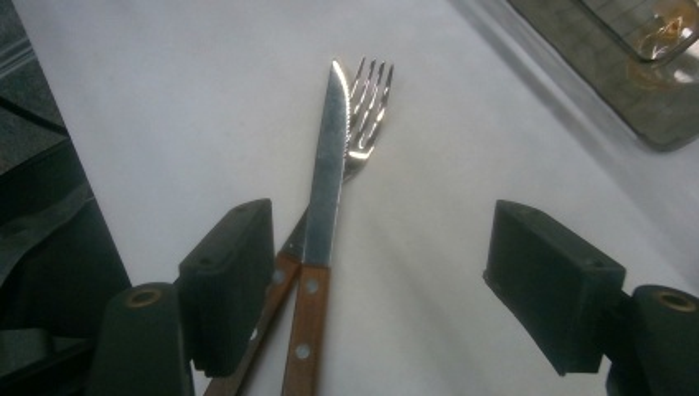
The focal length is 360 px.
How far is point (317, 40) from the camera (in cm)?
20.5
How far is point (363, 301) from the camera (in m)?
0.166
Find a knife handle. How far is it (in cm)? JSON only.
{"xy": [314, 282], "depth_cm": 15.9}
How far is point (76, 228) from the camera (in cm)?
25.9
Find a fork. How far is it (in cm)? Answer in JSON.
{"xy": [370, 91], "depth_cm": 19.4}
